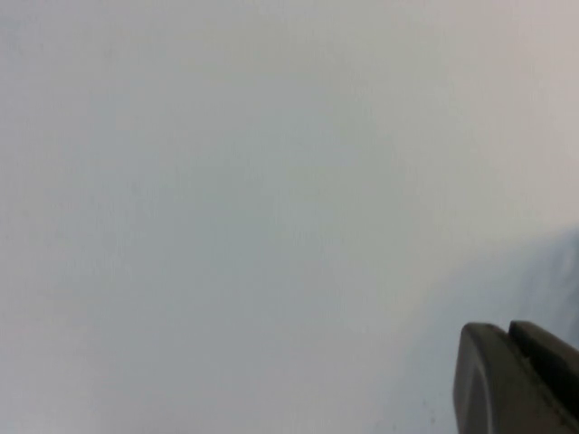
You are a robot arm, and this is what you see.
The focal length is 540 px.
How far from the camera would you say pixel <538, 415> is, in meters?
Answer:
about 0.076 meters
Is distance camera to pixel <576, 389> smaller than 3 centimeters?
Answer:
no
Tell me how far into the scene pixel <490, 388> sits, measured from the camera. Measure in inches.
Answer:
about 3.4 inches
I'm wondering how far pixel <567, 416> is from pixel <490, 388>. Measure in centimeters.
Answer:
about 1.2 centimeters
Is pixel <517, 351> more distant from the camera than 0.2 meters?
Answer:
no
